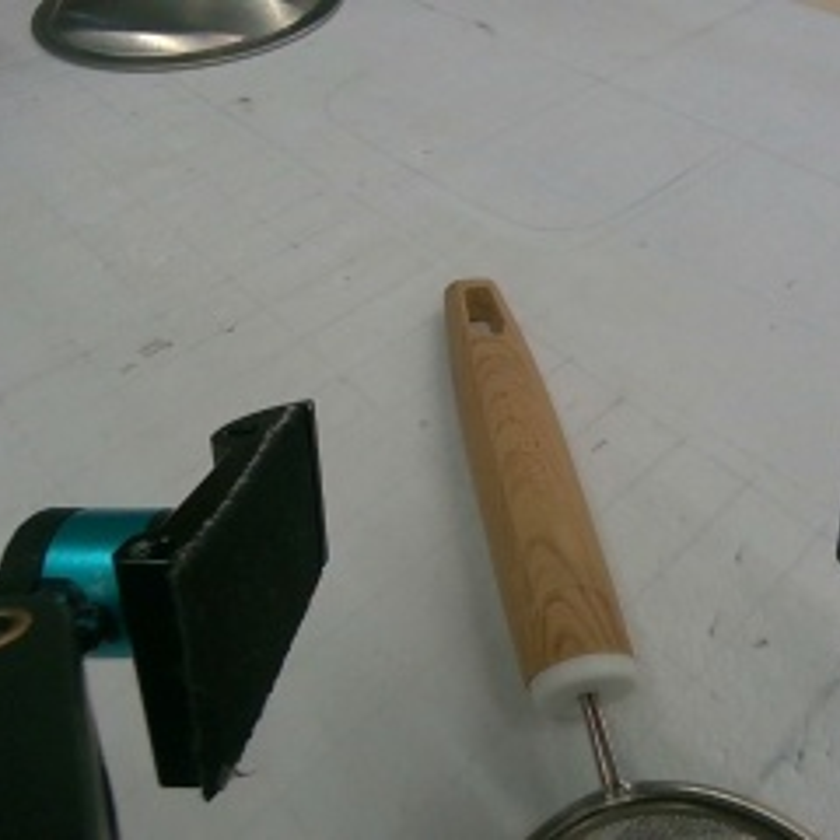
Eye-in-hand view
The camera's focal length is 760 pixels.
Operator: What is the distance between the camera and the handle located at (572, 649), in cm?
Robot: 13 cm
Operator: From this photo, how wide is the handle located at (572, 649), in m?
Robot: 0.02 m
